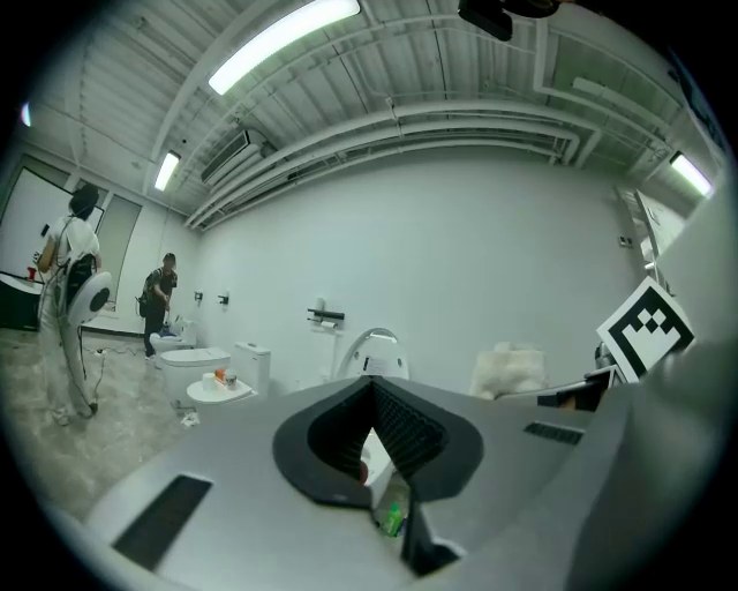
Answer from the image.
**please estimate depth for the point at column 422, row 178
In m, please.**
about 1.293 m

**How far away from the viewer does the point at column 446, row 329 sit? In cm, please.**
about 102.3 cm

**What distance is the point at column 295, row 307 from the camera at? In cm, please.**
about 149.0 cm

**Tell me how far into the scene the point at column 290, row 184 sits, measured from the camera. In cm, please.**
about 183.0 cm

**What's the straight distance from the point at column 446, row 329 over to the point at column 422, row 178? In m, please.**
about 1.235 m

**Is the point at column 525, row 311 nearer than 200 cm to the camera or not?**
yes

